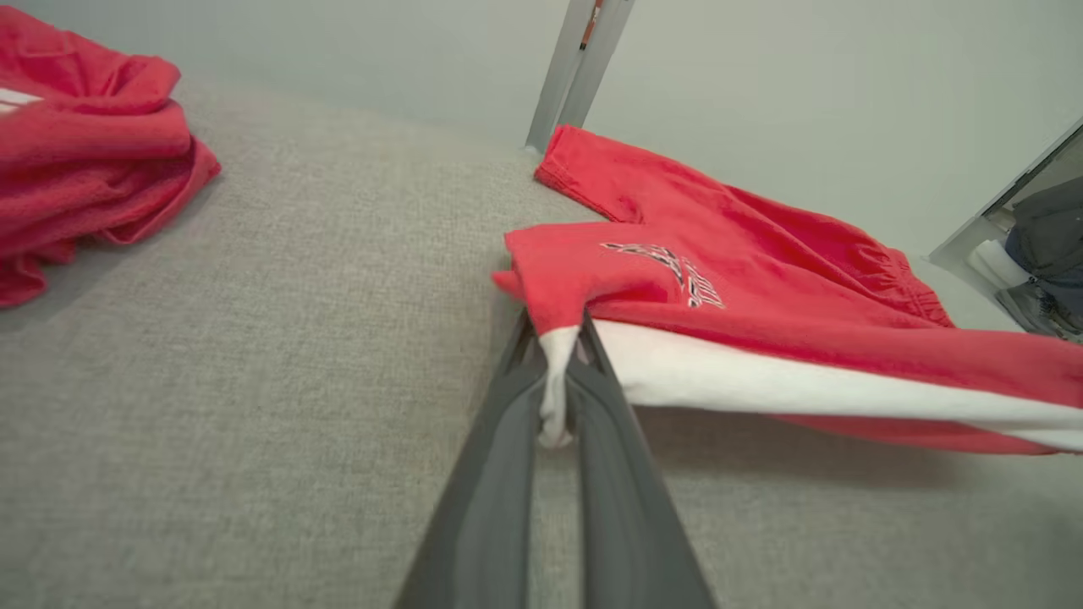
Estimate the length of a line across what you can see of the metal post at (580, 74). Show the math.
Physical size ≈ 7.6 cm
Opposite edges: (549, 61), (599, 82)
Apparent size = √((599 − 549)² + (82 − 61)²) = 54 px
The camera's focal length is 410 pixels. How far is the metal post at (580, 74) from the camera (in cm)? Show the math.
Distance = focal length × physical size ÷ apparent size = 410 × 7.6 ÷ 54 = 57.7 cm
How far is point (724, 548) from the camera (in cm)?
14.3
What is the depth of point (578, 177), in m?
0.297
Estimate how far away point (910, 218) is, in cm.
84.9
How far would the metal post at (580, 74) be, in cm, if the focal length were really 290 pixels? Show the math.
Distance = focal length × physical size ÷ apparent size = 290 × 7.6 ÷ 54 = 40.8 cm
